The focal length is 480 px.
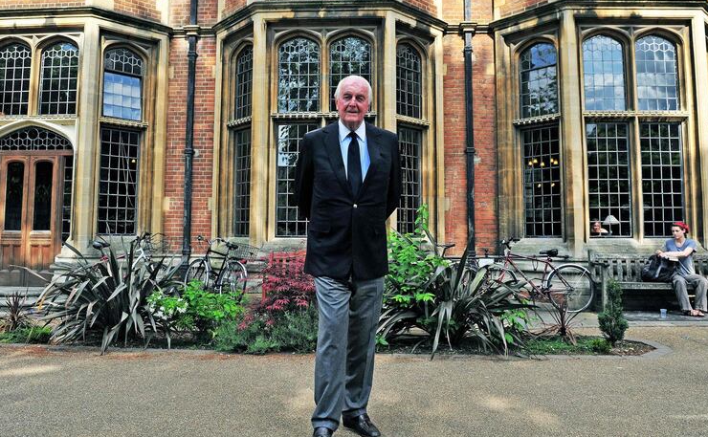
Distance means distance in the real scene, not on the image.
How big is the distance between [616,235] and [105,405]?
825 cm

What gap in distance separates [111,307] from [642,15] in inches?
373

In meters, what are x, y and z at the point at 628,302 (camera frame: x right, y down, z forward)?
(4.53, 1.39, 7.86)

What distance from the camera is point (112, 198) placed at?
30.1 feet

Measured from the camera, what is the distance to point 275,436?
2.52 meters

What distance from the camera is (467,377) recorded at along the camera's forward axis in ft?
12.1

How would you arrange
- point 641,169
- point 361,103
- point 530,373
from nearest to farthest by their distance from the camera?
point 361,103
point 530,373
point 641,169

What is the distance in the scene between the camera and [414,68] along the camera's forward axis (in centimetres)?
921

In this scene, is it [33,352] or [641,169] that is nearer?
[33,352]

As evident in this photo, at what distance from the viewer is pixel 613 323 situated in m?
4.62

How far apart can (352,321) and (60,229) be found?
839cm

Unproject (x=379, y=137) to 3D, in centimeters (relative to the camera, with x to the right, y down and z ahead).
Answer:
(15, -47, 277)

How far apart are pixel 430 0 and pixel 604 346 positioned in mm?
7307

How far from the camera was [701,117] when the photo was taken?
27.3 ft

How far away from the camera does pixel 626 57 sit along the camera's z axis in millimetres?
8615

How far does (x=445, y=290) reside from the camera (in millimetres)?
4621

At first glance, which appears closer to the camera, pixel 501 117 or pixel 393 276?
pixel 393 276

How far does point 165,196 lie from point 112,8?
147 inches

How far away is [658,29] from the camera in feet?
28.1

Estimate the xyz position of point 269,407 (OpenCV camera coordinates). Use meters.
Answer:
(-0.53, 1.20, 2.99)

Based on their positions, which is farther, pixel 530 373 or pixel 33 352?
pixel 33 352

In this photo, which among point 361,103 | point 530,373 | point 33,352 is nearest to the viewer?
point 361,103

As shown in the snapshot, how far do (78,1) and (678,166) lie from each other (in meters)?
11.4
